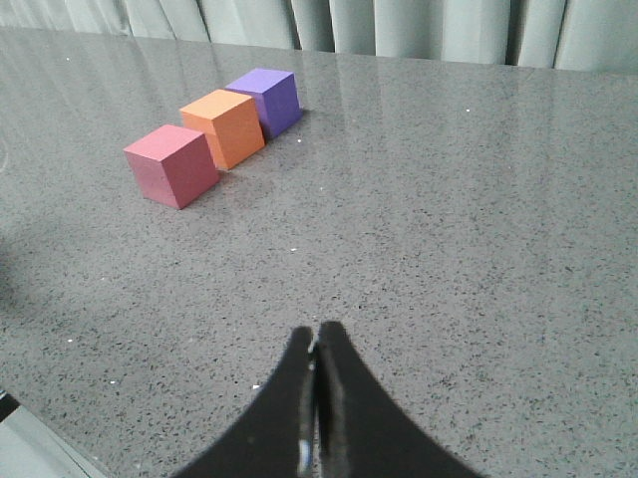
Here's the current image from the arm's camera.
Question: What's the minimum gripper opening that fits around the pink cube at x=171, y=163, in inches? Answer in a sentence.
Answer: A gripper closing on the pink cube at x=171, y=163 needs an opening of about 3.2in.

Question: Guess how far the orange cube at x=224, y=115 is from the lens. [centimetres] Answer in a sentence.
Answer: In camera coordinates, the orange cube at x=224, y=115 has a depth of 52.5cm.

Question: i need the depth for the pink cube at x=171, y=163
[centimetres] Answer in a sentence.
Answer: The depth of the pink cube at x=171, y=163 is 47.6cm.

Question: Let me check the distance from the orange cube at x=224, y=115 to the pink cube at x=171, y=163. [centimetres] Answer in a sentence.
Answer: distance from the orange cube at x=224, y=115 to the pink cube at x=171, y=163 is roughly 8.7cm

